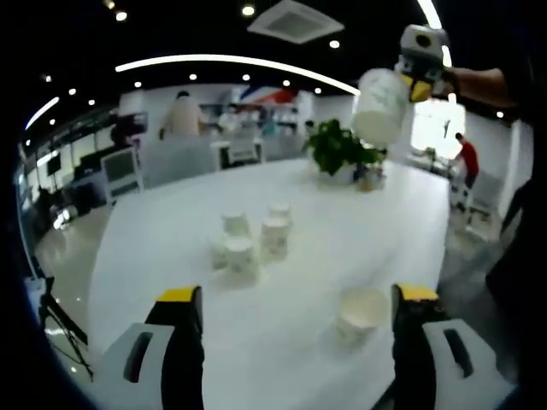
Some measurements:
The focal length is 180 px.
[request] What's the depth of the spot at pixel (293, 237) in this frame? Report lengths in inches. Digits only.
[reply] 18.6
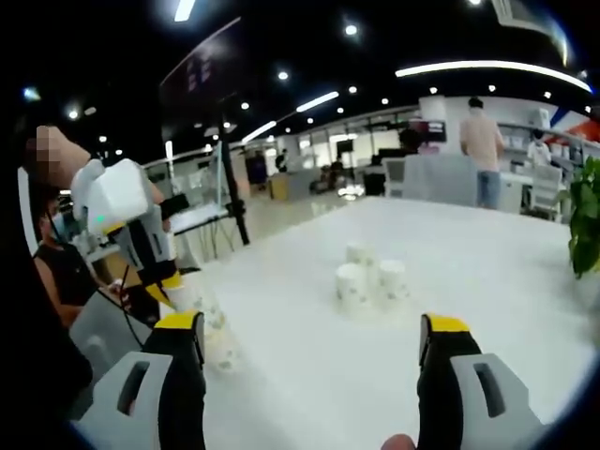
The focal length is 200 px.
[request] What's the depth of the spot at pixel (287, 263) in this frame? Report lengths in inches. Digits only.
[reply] 21.9
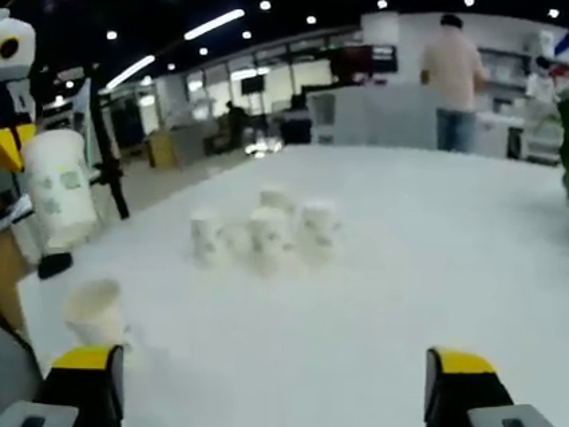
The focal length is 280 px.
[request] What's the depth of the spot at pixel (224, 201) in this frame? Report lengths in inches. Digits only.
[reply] 27.6
